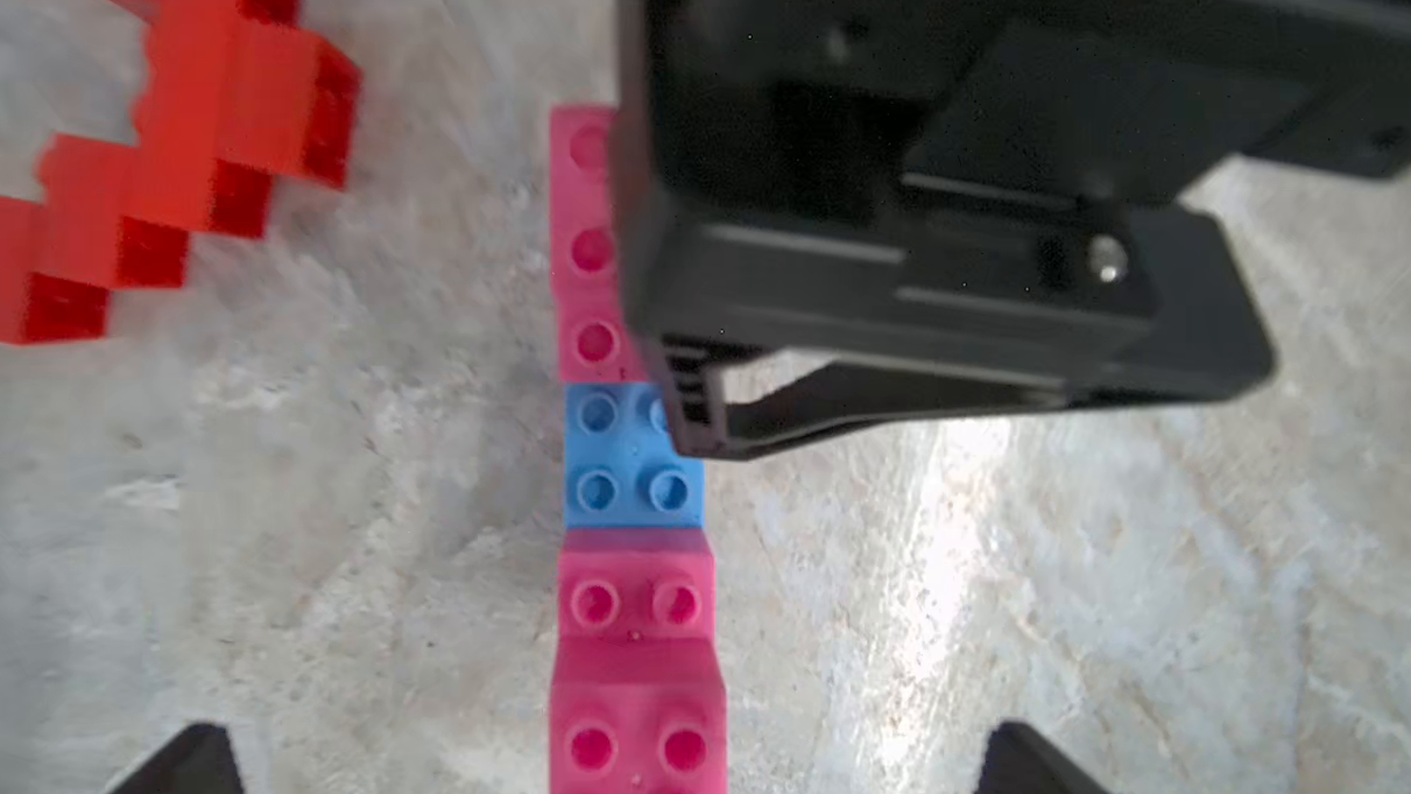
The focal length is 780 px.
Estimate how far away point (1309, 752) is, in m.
0.214
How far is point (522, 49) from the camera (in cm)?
21.1
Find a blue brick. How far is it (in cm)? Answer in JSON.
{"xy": [630, 487], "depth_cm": 17.2}
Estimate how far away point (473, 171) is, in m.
0.212
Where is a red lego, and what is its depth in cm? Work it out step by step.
Pixel: (1, 303)
Opposite edges: (16, 343), (38, 205)
Apparent span = √((38 − 16)² + (343 − 205)²) = 140 px
Actual span ≈ 3.1 cm
Distance from the camera = focal length × actual span / apparent span = 780 × 3.1 / 140 = 17.3 cm
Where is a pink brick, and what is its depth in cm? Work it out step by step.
Pixel: (639, 696)
Opposite edges: (550, 756), (726, 756)
Apparent span = 726 − 550 = 176 px
Actual span ≈ 3.0 cm
Distance from the camera = focal length × actual span / apparent span = 780 × 3.0 / 176 = 13.3 cm
